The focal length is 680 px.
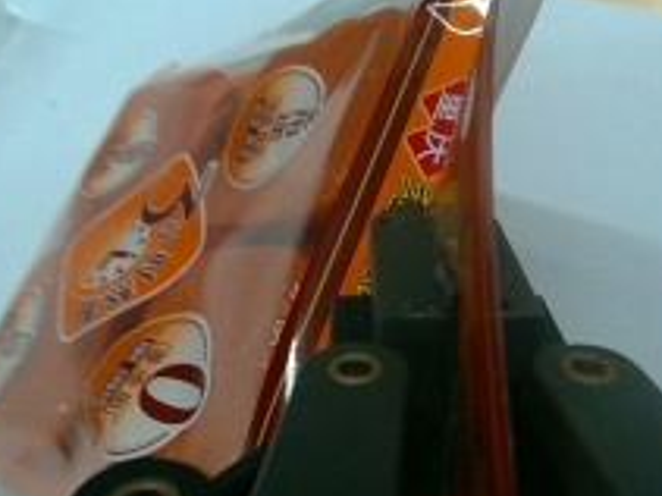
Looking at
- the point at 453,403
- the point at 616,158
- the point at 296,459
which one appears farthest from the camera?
the point at 616,158

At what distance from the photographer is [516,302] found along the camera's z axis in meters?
0.082

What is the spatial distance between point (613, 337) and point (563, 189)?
0.183 ft

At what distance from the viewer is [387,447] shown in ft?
0.200

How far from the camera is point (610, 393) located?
66mm

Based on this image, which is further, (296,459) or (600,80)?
(600,80)

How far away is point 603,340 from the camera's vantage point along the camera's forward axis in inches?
8.28

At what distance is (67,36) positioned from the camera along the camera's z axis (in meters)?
0.324

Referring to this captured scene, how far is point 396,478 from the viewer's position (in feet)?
0.188

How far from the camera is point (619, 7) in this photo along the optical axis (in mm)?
268

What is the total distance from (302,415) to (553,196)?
19.2cm

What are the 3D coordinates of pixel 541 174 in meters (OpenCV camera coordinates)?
(0.076, -0.027, 0.241)

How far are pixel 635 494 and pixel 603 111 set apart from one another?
22.1cm

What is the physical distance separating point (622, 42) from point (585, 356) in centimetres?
22.7

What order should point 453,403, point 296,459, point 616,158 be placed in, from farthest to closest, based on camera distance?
point 616,158
point 453,403
point 296,459

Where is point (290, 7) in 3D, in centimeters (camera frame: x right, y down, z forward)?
(-1.8, -10.9, 30.5)

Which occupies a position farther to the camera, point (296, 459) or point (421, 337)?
point (421, 337)

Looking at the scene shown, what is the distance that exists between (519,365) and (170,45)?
0.887 feet

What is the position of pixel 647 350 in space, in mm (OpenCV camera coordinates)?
(98, 32, 207)

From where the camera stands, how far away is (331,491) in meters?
0.056

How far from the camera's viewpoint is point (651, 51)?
0.256m

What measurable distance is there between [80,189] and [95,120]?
3.8 cm

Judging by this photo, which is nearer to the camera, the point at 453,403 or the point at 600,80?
the point at 453,403
